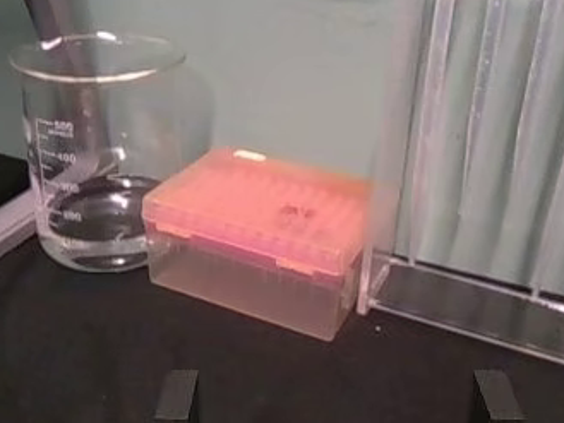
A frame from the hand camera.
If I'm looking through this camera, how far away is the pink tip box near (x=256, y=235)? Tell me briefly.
Approximately 34.4 cm.

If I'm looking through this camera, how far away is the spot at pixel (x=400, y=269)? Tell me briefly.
Approximately 40.1 cm.

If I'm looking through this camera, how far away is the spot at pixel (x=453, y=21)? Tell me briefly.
Approximately 34.6 cm.

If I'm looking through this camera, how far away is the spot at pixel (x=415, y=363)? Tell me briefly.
Approximately 33.6 cm.

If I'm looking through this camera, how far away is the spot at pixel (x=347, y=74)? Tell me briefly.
Approximately 38.5 cm.

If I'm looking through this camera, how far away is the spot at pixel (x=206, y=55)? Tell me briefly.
Approximately 41.9 cm.

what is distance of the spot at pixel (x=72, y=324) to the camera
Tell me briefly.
Close to 35.3 cm.

